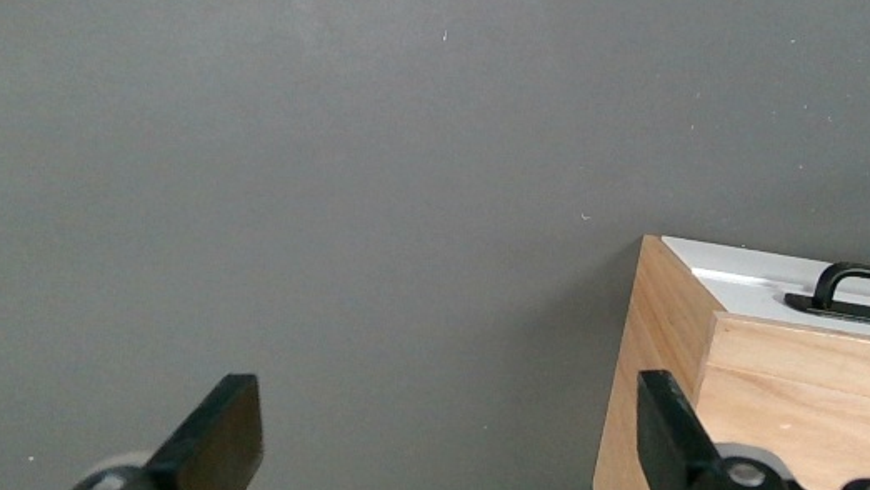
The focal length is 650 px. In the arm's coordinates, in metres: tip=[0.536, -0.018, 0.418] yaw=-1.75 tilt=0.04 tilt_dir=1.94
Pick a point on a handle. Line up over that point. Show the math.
Handle: at (837, 272)
Spot straight below the gripper: (496, 188)
Gap right in the image ≈ 0.235 m
Gap up in the image ≈ -0.041 m
Image right, in the arm's axes = (cos(yaw), sin(yaw)) = (cos(-1.75), sin(-1.75)) = (-0.178, -0.984)
Image up, in the arm's axes = (-sin(yaw), cos(yaw)) = (0.984, -0.178)
Move = gap right × image right + gap up × image up = 0.235 × (-0.178, -0.984) + (-0.041) × (0.984, -0.178) = (-0.082, -0.224) m
New position = tip + move = (0.536, -0.018) + (-0.082, -0.224) = (0.454, -0.242) m
Distance to move = √((-0.082)² + (-0.224)²) = 0.239 m
Lined up to begin with (within 0.02 m)? 0.239 ≥ 0.02, so no
